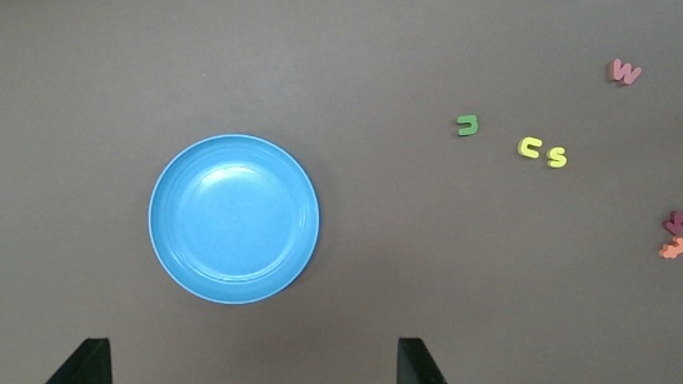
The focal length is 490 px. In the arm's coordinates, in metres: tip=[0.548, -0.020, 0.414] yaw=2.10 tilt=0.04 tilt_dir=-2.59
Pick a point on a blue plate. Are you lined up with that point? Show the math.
Blue plate: at (234, 205)
Going straight down, the gripper lands at: (279, 199)
Error right in the picture ≈ -0.054 m
Error up in the picture ≈ -0.007 m
Picture right, in the arm's axes = (cos(yaw), sin(yaw)) = (cos(2.10), sin(2.10)) = (-0.505, 0.863)
Picture up, in the arm's axes = (-sin(yaw), cos(yaw)) = (-0.863, -0.505)
Move = error right × picture right + error up × picture up = -0.054 × (-0.505, 0.863) + (-0.007) × (-0.863, -0.505) = (0.033, -0.043) m
New position = tip + move = (0.548, -0.020) + (0.033, -0.043) = (0.581, -0.063) m
Length of the move = √(0.033² + (-0.043)²) = 0.054 m
Lined up (within 0.02 m)? 0.054 ≥ 0.02, so no
